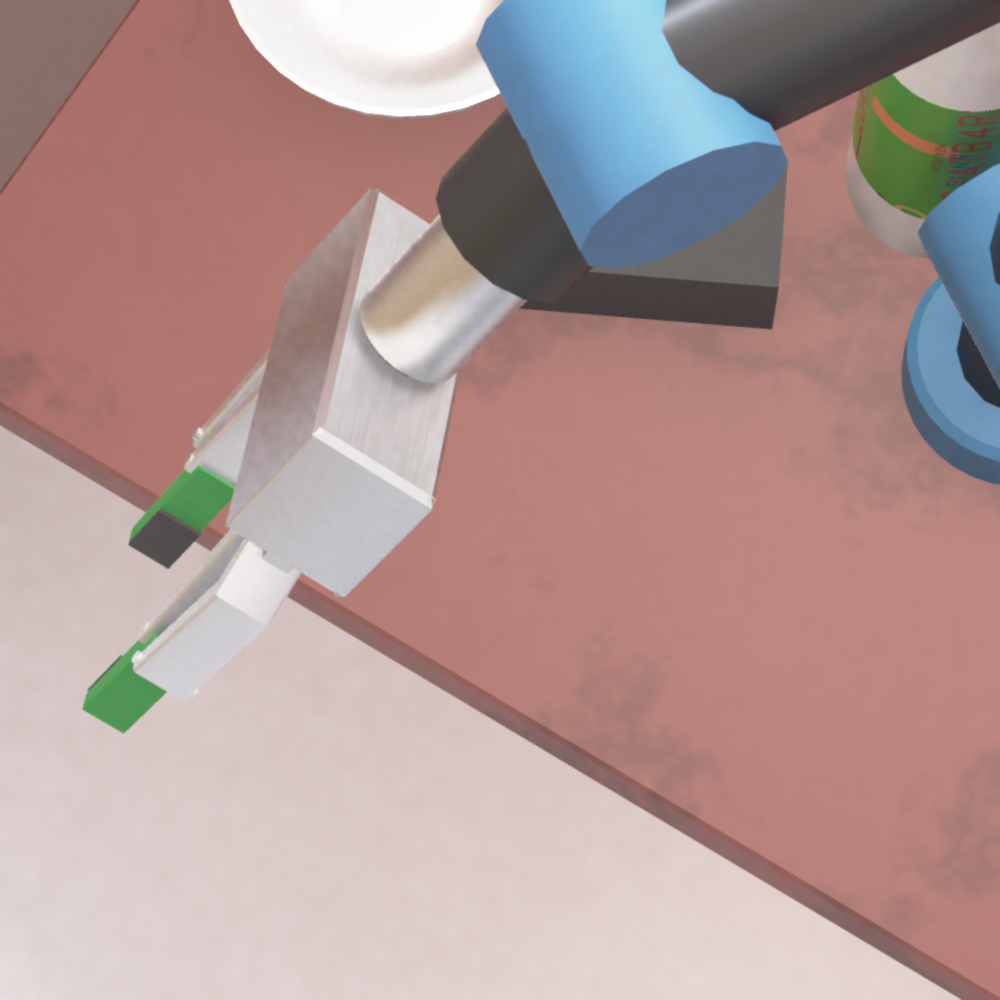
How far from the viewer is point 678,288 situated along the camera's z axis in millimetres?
1747

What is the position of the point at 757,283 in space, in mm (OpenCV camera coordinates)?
(105, -89, 1737)

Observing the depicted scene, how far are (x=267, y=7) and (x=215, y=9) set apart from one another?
3.3 centimetres

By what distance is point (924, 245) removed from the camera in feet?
5.496

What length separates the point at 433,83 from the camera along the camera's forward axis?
1.809 metres

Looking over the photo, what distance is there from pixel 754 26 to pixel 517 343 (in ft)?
1.497

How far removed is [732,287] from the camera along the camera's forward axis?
1.741m

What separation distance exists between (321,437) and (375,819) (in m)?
1.131

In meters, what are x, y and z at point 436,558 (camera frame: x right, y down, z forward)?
(-0.026, 0.024, 1.748)

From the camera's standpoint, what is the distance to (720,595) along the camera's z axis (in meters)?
1.742

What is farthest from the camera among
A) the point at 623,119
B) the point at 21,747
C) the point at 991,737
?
the point at 21,747

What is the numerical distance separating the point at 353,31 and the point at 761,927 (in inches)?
32.68

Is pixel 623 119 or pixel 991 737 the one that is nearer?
pixel 623 119

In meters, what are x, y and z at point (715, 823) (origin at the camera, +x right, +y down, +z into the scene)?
(0.087, 0.130, 1.711)

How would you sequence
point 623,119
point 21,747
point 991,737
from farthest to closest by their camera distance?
point 21,747 → point 991,737 → point 623,119

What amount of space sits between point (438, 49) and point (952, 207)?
27.4cm

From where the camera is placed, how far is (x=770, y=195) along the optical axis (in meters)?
1.750

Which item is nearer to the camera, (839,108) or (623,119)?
(623,119)

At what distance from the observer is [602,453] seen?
1763 mm

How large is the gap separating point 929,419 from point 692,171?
0.419 m

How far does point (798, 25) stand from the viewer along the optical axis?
1334 mm

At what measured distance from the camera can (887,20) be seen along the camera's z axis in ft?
4.367

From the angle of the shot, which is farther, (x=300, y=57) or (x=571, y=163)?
(x=300, y=57)
